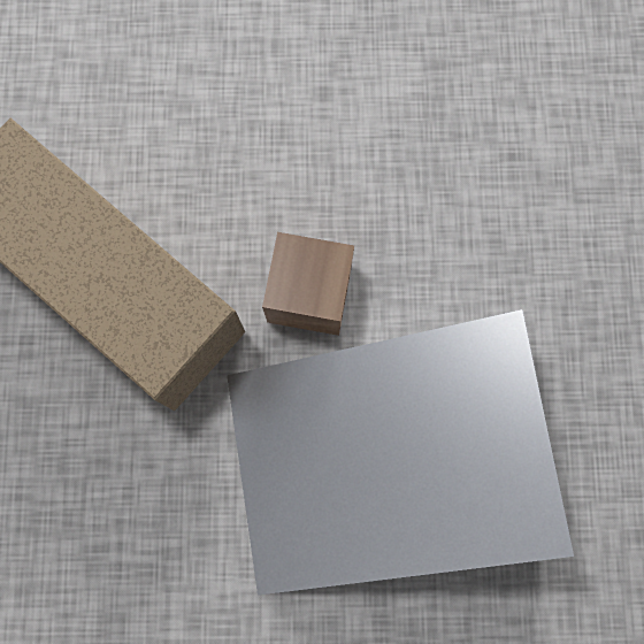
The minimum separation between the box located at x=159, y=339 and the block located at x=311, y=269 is 0.009 metres.
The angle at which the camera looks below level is 79°.
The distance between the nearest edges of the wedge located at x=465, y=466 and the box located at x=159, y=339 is 0.006 metres.
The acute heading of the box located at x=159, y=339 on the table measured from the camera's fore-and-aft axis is 49°.
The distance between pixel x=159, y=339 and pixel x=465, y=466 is 0.117 metres.
